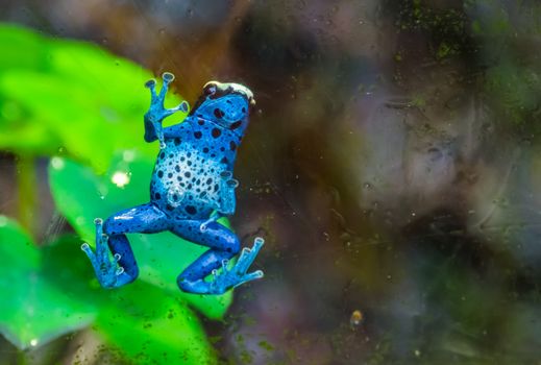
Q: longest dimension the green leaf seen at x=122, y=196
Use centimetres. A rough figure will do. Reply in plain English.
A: About 5 centimetres, I think.
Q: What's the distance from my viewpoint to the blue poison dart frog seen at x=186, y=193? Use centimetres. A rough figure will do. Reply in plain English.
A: That's 20 centimetres.
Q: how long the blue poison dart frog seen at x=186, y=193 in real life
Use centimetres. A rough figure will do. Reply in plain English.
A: It comes to about 4 centimetres.
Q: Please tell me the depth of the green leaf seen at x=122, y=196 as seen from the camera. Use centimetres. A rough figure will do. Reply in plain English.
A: The camera is 22 centimetres from the green leaf seen at x=122, y=196.
